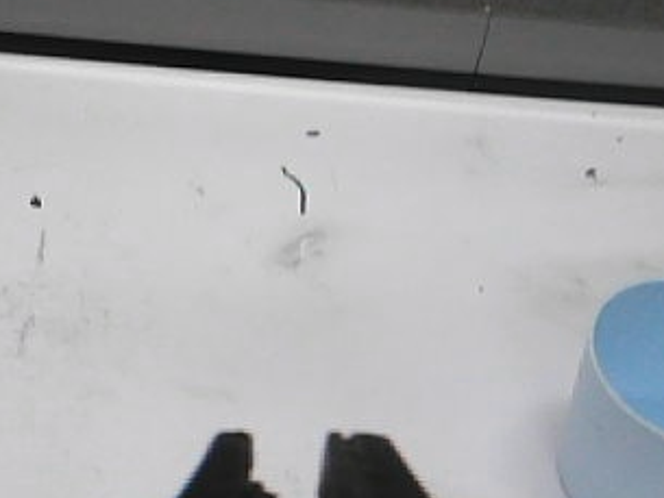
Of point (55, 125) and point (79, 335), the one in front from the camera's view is point (79, 335).
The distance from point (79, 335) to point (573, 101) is 318 mm.
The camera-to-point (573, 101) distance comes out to 616 mm.
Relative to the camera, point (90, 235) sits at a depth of 495 mm.
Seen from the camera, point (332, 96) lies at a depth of 584 mm.
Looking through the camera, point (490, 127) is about 578 mm away.
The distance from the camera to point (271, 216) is 516 mm.
